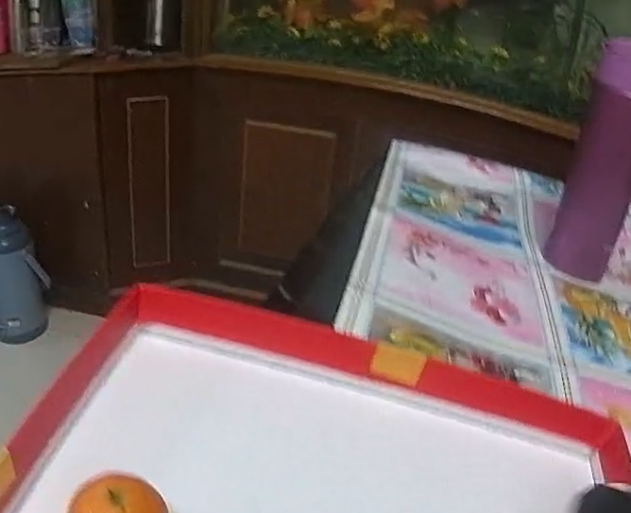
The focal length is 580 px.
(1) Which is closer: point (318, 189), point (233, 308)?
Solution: point (233, 308)
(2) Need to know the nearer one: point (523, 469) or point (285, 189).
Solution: point (523, 469)
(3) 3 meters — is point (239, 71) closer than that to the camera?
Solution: yep
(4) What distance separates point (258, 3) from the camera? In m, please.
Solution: approximately 1.41 meters
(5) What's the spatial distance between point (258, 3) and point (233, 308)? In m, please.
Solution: approximately 1.32 meters
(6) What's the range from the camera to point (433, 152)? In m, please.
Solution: approximately 0.69 meters
